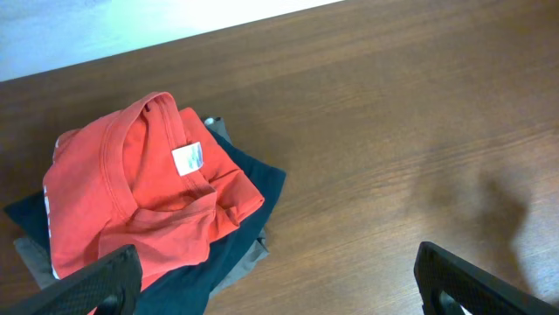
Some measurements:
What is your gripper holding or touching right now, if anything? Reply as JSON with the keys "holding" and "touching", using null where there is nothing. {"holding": null, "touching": null}
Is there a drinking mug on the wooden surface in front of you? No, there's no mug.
Does the point at (424,42) lie beyond 50 inches of the camera? (yes/no) No.
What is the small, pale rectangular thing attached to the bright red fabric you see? A clothing label
Find the distance between the point at (393,77) and the camera. Use a full sentence. Seen from the camera, the point at (393,77) lies at a depth of 22.3 inches.
What's the z-distance of the grey garment at (253,256) from the camera? Use a full sentence. The z-distance from the camera to the grey garment at (253,256) is 16.9 inches.
